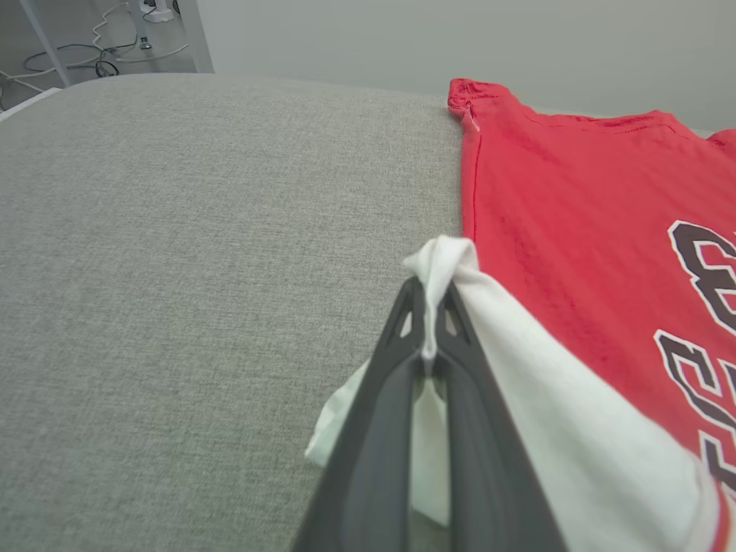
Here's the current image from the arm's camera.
The distance from the camera to the grey fabric-covered bench seen at (113,268) is 18.7 cm.
distance from the grey fabric-covered bench seen at (113,268) to point (75,96) is roughly 24.1 cm
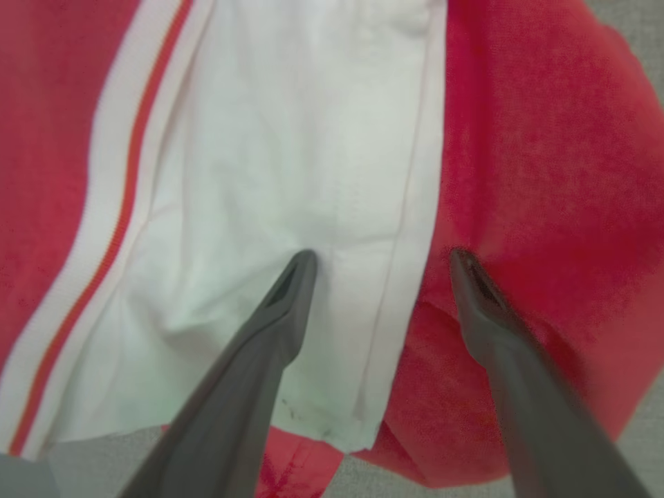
The distance from the camera to point (520,342) is 6.9 cm.
distance from point (523,371) to point (53,467) is roughly 22.3 cm
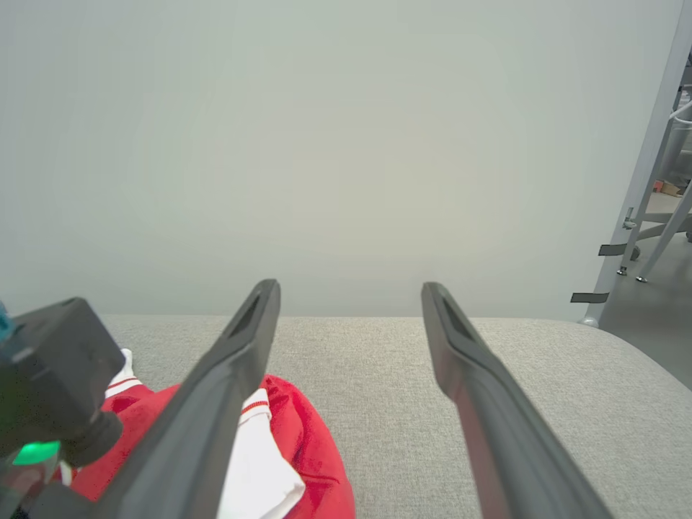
The distance from the camera to point (97,228) is 60.7 cm.
distance from point (344,81) to point (227,293) is roughly 41.2 cm
